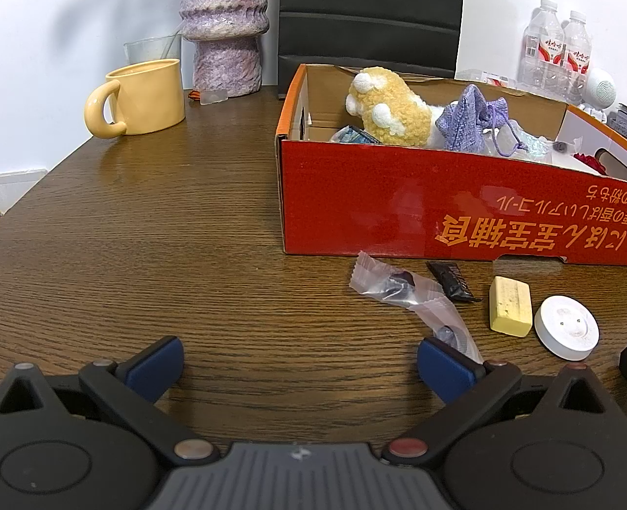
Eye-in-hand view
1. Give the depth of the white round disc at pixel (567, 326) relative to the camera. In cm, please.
15.6 cm
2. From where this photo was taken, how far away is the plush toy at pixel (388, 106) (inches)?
11.0 in
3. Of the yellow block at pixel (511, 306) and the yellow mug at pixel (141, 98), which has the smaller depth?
the yellow block
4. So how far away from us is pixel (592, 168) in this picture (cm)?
26.4 cm
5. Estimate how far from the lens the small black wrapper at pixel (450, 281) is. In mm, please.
189 mm
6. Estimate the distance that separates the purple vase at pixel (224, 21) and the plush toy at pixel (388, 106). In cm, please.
29.4 cm
